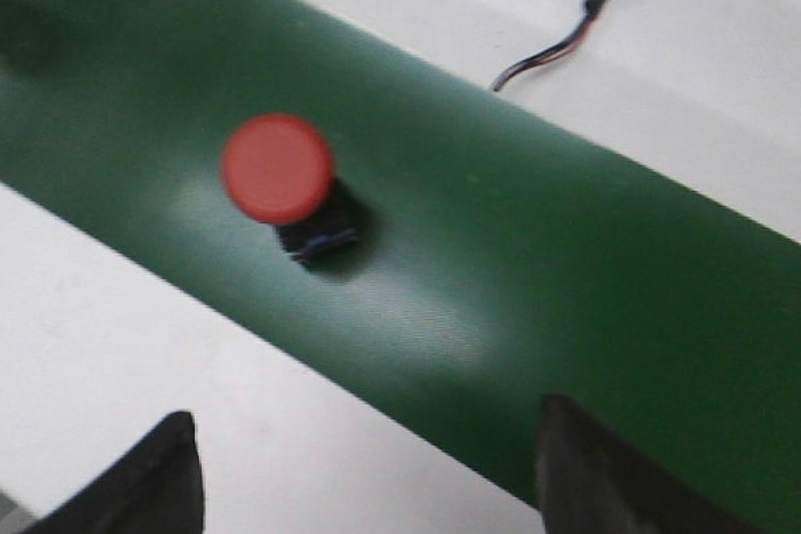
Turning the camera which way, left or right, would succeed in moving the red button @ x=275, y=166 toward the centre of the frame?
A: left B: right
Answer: A
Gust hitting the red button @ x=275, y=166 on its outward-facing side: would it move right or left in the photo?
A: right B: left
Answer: A
